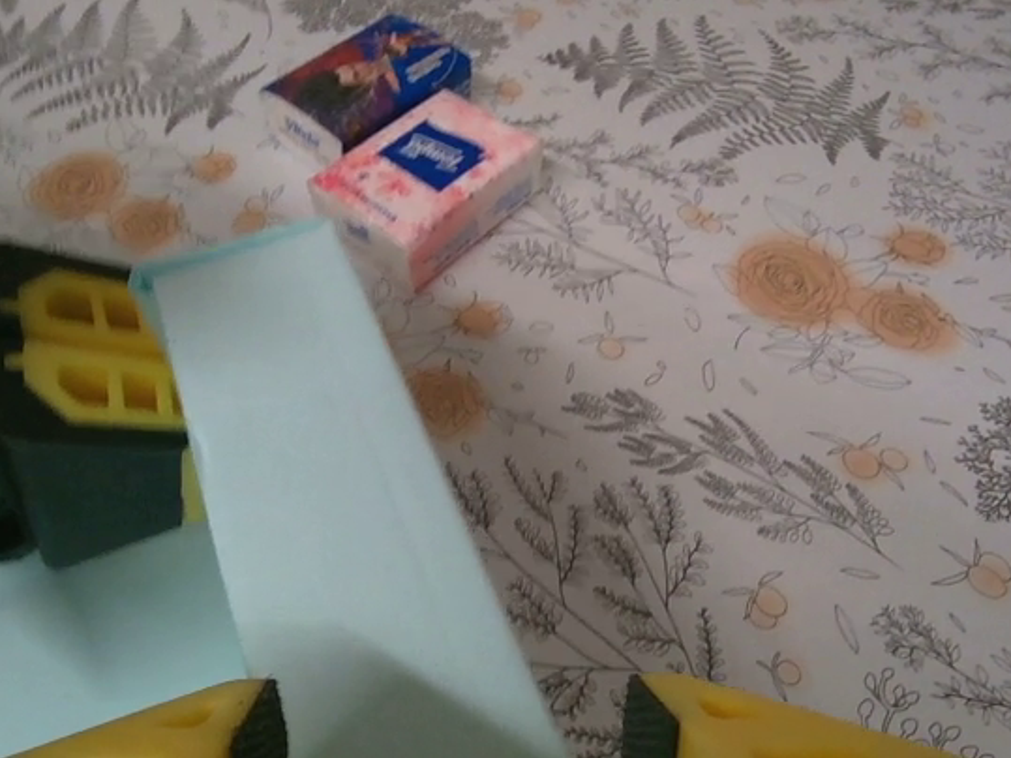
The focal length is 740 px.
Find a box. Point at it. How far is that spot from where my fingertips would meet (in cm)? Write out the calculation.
Where the fingertips would meet: at (457, 710), depth ≈ 9.3 cm
Box: at (374, 75), depth ≈ 29.4 cm
Forward = object depth − fingertip depth = 29.4 − 9.3 = 20.1 cm
Right of the fingertips ≈ -3.1 cm
Down from the fingertips ≈ -17.9 cm
Distance = √(forward² + right² + down²) = √(20.1² + (-3.1)² + (-17.9)²) = 27.1 cm
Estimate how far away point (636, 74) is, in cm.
33.9
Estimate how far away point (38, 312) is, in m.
0.154
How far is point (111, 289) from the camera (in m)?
0.169
